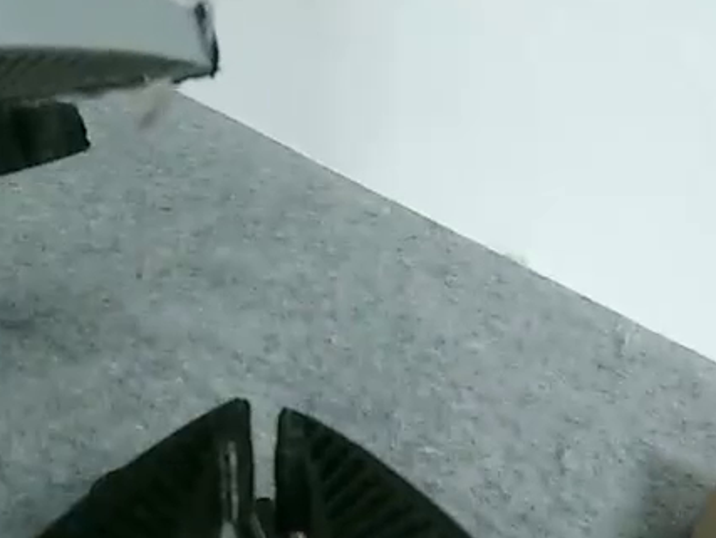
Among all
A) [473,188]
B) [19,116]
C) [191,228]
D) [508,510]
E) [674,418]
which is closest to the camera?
[19,116]

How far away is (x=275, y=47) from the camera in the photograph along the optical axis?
55.7 cm

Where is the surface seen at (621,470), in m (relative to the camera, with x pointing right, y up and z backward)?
(0.117, -0.090, -0.343)

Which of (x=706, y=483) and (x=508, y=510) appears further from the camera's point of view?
(x=706, y=483)

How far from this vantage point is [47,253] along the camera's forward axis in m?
0.37

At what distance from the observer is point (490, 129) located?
48.6 centimetres

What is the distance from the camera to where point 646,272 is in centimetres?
45.9

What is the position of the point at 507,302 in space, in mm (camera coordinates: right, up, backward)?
(88, -20, -451)

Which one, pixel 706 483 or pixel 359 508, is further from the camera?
pixel 706 483

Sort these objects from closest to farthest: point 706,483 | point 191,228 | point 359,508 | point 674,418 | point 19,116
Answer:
point 359,508
point 19,116
point 706,483
point 674,418
point 191,228

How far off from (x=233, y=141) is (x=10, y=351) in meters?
0.28

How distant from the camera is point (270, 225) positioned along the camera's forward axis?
45.8cm

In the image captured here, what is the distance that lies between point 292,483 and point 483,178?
0.40 meters

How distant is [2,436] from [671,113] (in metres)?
0.37

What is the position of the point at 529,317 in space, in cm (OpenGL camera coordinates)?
(9.8, -2.8, -44.1)

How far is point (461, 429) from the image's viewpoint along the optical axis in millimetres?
338

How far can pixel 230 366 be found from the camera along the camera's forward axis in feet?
1.09

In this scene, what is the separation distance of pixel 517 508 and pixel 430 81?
292mm

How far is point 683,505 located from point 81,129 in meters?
0.29

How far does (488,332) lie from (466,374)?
4.8 centimetres

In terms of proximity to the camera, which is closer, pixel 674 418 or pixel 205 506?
pixel 205 506

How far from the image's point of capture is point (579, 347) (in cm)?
42.6

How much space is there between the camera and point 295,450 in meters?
0.12
